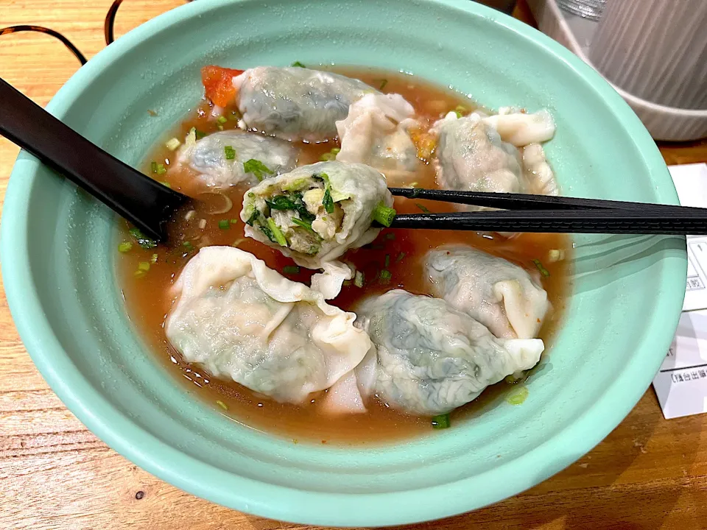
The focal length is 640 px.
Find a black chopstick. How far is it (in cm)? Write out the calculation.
Position in the image: (525, 201)
Opposite edges: (390, 192), (684, 207)
Apparent size = √((684 - 390)² + (207 - 192)²) = 294 px
Physical size ≈ 10.1 cm
Depth = focal length · physical size / apparent size = 640 · 10.1 / 294 = 22.0 cm
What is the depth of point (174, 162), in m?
0.264
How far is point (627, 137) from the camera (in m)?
0.232
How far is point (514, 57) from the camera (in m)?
0.272
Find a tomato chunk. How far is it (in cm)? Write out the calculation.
Position in the image: (219, 84)
Opposite edges: (210, 65), (227, 104)
Apparent size = √((227 - 210)² + (104 - 65)²) = 43 px
Physical size ≈ 1.8 cm
Depth = focal length · physical size / apparent size = 640 · 1.8 / 43 = 26.8 cm
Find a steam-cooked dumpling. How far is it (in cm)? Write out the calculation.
Position in the image: (261, 326)
Opposite edges: (175, 289), (353, 367)
Apparent size = √((353 - 175)² + (367 - 289)²) = 194 px
Physical size ≈ 6.7 cm
Depth = focal length · physical size / apparent size = 640 · 6.7 / 194 = 22.1 cm
